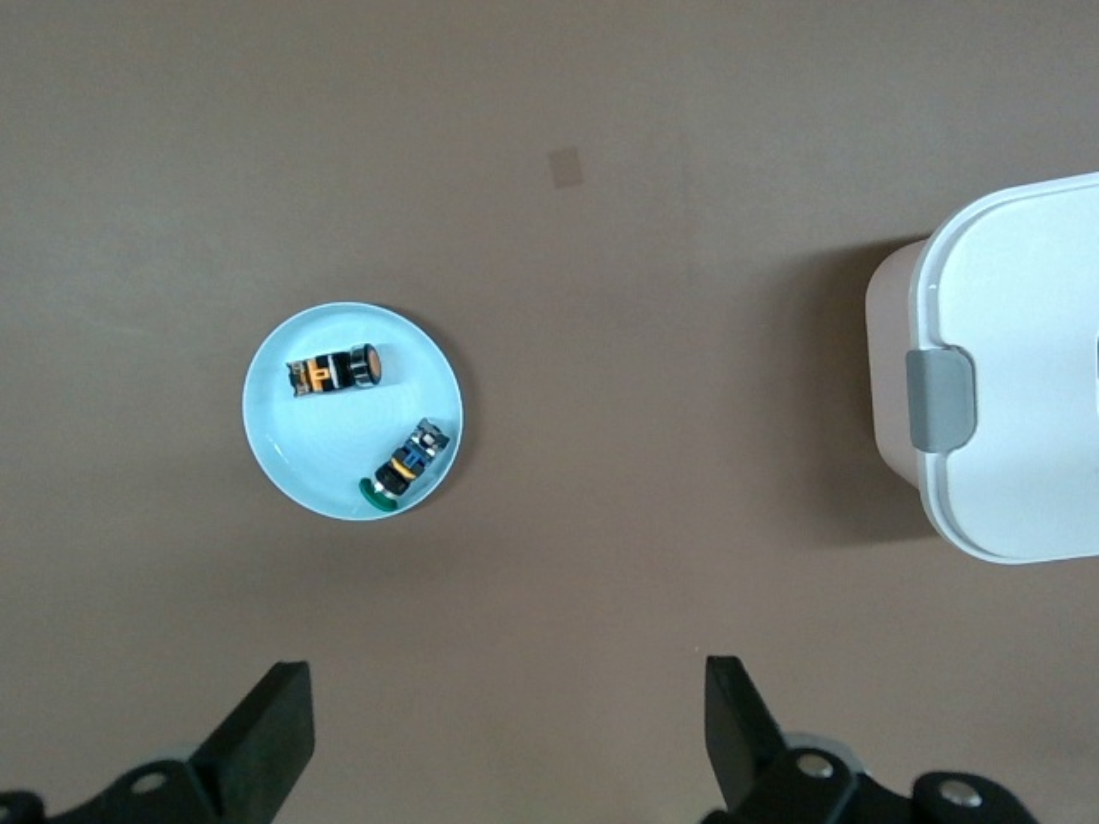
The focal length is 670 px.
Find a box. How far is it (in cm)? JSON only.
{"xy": [1013, 387], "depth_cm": 40.3}
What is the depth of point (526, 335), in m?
0.560
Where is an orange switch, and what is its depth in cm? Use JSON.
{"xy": [337, 371], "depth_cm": 52.6}
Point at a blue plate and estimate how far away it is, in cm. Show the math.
Position in the image: (294, 472)
Edges: (242, 412), (464, 412)
Apparent size = 464 - 242 = 222 px
Physical size ~ 19.1 cm
Distance = focal length * physical size / apparent size = 670 * 19.1 / 222 = 57.6 cm
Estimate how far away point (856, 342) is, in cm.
55.3
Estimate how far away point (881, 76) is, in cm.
51.9
